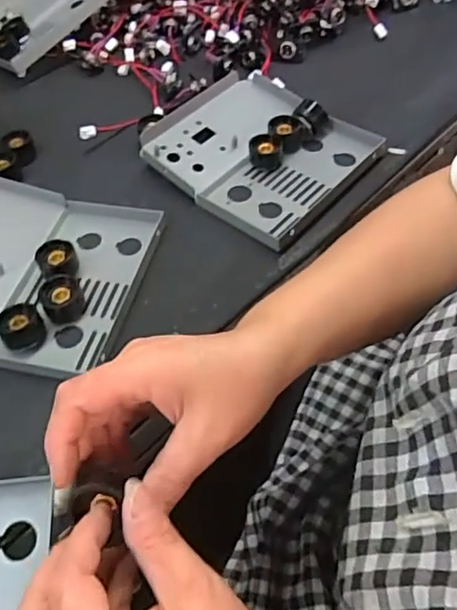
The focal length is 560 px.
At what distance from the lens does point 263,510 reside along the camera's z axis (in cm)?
43.1

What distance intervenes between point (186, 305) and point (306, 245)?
4.37 inches

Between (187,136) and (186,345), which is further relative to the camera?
(187,136)

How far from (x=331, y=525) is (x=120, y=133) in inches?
15.70

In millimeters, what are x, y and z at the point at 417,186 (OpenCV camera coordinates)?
(125, -81, 367)

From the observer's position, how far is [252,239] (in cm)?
45.7

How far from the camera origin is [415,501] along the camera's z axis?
10.51 inches

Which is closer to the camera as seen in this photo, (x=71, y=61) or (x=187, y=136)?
(x=187, y=136)

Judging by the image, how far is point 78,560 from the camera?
237 millimetres

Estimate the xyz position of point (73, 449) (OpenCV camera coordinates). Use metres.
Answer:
(-0.068, 0.061, 0.253)

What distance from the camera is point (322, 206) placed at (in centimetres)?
46.5

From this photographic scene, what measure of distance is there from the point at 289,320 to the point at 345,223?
0.198 metres

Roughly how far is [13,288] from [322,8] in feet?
1.620

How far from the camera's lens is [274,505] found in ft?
1.400

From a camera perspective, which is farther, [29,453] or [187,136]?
[187,136]

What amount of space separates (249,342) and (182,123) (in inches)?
11.99

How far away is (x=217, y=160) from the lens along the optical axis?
1.655ft

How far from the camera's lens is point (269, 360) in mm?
282

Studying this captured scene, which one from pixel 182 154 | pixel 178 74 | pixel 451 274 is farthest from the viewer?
pixel 178 74

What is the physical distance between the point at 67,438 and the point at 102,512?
0.037m

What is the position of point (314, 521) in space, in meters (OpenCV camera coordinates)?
(0.063, 0.157, 0.439)

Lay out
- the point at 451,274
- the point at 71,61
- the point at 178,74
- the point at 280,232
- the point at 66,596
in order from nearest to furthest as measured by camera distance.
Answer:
the point at 66,596 < the point at 451,274 < the point at 280,232 < the point at 178,74 < the point at 71,61

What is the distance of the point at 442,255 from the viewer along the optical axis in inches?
13.41
